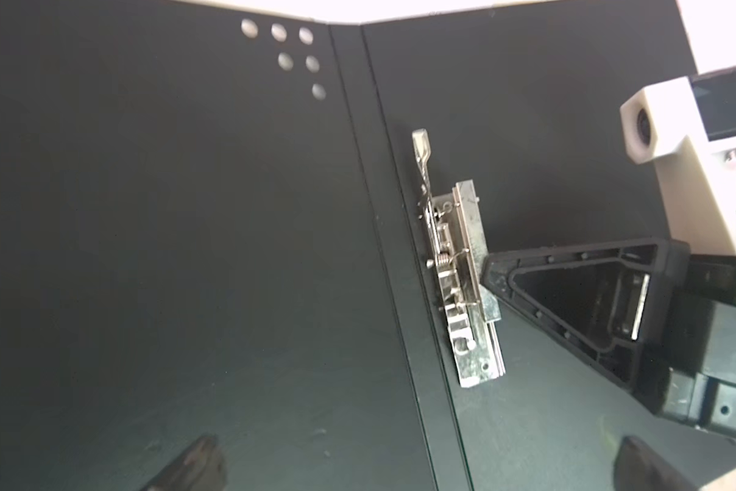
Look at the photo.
> Is the metal clip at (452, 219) left or right of the gripper, and by how much? In mm, please. Return JSON. Count right as positive.
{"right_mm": 24}
> What's the remaining forward stroke to the metal clip? In mm, please. Return JSON.
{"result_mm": 152}
